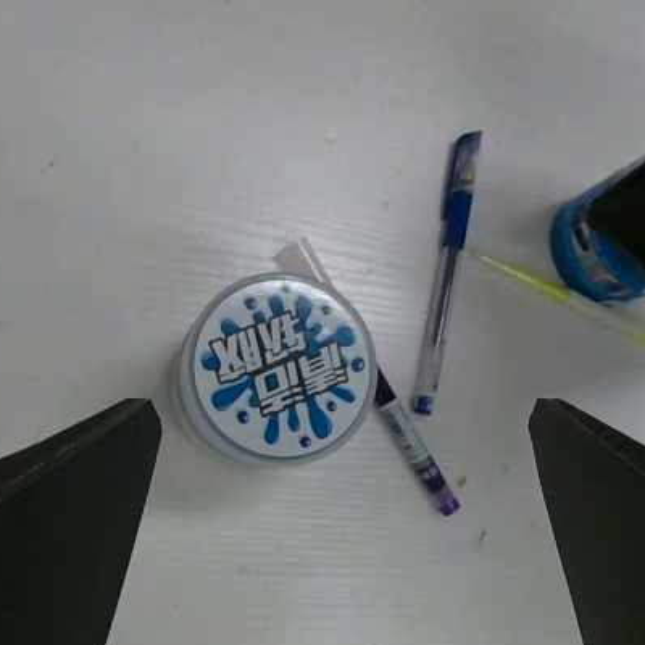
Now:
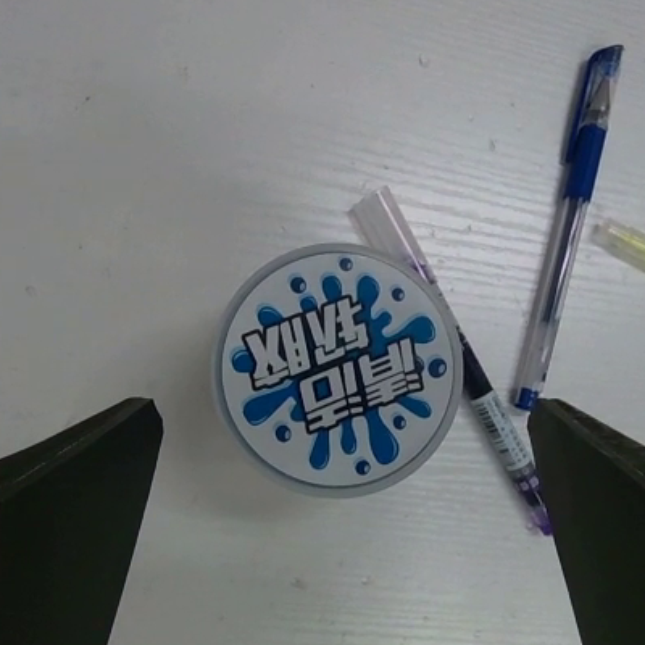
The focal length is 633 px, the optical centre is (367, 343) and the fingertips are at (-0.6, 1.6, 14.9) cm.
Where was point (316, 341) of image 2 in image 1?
[266, 345]
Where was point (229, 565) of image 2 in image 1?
[181, 555]
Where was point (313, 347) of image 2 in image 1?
[264, 350]
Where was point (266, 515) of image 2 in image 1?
[212, 509]
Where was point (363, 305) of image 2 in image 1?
[300, 318]
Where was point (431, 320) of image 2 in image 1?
[351, 328]
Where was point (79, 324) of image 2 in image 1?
[46, 351]
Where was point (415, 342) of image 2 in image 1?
[340, 345]
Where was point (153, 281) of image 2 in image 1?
[111, 313]
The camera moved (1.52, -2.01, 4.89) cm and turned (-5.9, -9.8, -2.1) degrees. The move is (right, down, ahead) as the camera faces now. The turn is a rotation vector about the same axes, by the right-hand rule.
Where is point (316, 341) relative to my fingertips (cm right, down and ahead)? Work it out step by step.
Same point in image 1: (266, 345)
Lens distortion: small
Corrected for the turn = (266, 345) rotated by (5.9, 9.8, 2.1) degrees = (376, 278)
Shift in y = 278 − 341 = -63 px
Pixels from centre = 278 − 343 = -65 px
Depth = (focal length × move down − pixels from centre × move ahead) / shift = (633 × (-2.01) − (-65) × 4.89) / (-63) = (-1272.33 − (-317.85)) / (-63) = -954.48 / (-63) = 15.2 cm
Right of the camera = (x − centre x) × depth / focal length = (316 − 367) × 15.2 / 633 = -1.2 cm
Down from the camera = (y − centre y) × depth / focal length = (341 − 343) × 15.2 / 633 = 0.0 cm
Offset = (right, down, depth) − fingertips = (-1.2, 0.0, 15.2) − (-0.6, 1.6, 14.9) = (-0.6, -1.6, 0.3) cm
If I closed now, would that point be between the fingertips? maybe
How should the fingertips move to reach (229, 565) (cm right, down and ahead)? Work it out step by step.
Same point in image 1: (181, 555)
Lens distortion: small
Corrected for the turn = (181, 555) rotated by (5.9, 9.8, 2.1) degrees = (292, 474)
Shift in y = 474 − 565 = -91 px
Pixels from centre = 474 − 343 = 131 px
Depth = (focal length × move down − pixels from centre × move ahead) / shift = (633 × (-2.01) − 131 × 4.89) / (-91) = (-1272.33 − 640.59) / (-91) = -1912.92 / (-91) = 21.0 cm
Right of the camera = (x − centre x) × depth / focal length = (229 − 367) × 21.0 / 633 = -4.6 cm
Down from the camera = (y − centre y) × depth / focal length = (565 − 343) × 21.0 / 633 = 7.4 cm
Offset = (right, down, depth) − fingertips = (-4.6, 7.4, 21.0) − (-0.6, 1.6, 14.9) = (-4.0, 5.8, 6.1) cm
If I closed now, would that point be between the fingertips? no
